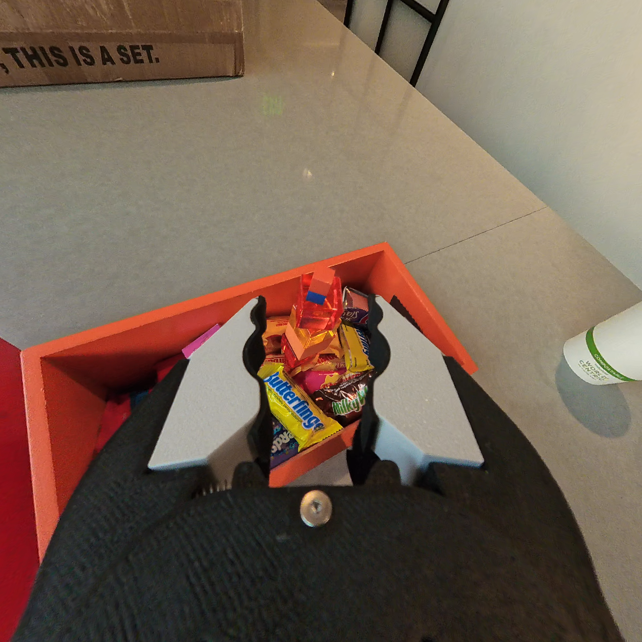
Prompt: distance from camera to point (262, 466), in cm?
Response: 17.9 cm from the camera.

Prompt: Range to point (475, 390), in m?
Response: I'd say 0.079 m.

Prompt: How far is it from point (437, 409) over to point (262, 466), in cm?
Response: It comes to 14.6 cm.

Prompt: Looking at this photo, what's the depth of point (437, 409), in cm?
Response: The depth is 7.4 cm.

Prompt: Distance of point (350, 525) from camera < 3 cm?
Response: No.

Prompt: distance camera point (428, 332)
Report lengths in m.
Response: Roughly 0.214 m.

